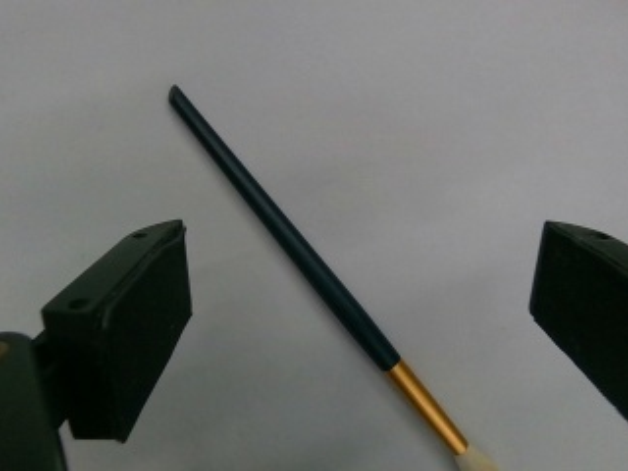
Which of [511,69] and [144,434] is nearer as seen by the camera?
[144,434]

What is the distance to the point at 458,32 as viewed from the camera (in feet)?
0.490

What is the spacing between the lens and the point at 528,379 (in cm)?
14.4

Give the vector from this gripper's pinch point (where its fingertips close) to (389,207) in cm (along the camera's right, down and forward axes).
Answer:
(1.4, -1.1, 3.0)

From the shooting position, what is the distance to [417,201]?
0.468 feet

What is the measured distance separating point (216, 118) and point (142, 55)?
0.099ft

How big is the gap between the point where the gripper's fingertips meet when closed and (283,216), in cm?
3.1

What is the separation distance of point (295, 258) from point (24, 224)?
8.0cm

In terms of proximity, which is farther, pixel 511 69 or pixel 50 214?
pixel 511 69

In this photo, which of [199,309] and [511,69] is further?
[511,69]

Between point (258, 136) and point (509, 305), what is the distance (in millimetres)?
102

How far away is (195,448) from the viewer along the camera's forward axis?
4.98 inches

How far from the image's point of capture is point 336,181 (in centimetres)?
13.9

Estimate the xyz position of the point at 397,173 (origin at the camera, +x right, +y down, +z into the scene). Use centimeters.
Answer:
(2.8, -2.1, 14.2)

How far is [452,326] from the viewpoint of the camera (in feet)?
0.464

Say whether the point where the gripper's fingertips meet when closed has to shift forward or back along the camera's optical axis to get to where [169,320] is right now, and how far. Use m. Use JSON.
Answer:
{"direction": "back", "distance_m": 0.024}

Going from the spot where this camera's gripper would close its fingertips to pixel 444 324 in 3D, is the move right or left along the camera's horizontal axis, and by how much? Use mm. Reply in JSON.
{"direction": "right", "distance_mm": 33}

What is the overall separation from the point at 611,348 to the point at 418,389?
0.068 metres

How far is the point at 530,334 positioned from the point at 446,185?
0.194ft

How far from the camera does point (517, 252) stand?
147 mm

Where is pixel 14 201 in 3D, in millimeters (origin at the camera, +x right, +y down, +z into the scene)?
(-88, -10, 124)

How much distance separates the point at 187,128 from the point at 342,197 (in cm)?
5.3

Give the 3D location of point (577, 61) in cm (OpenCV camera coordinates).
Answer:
(9.8, -6.4, 15.6)

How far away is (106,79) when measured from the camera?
0.429 feet

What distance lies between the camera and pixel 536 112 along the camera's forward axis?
15.2 centimetres
